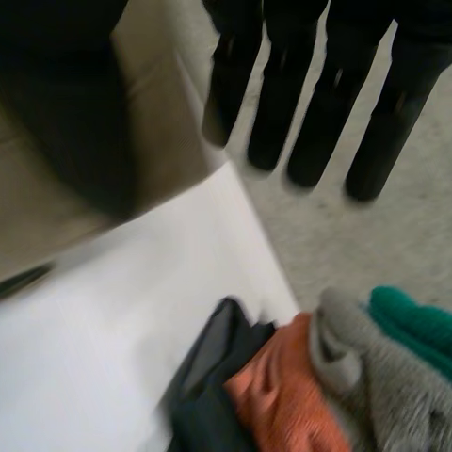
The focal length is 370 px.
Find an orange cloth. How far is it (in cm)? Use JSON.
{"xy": [276, 395], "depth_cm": 22.5}
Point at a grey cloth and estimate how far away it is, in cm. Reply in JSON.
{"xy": [403, 405], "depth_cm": 19.0}
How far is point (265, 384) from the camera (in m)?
0.240
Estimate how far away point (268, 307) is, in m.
0.497
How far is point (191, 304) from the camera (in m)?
0.312
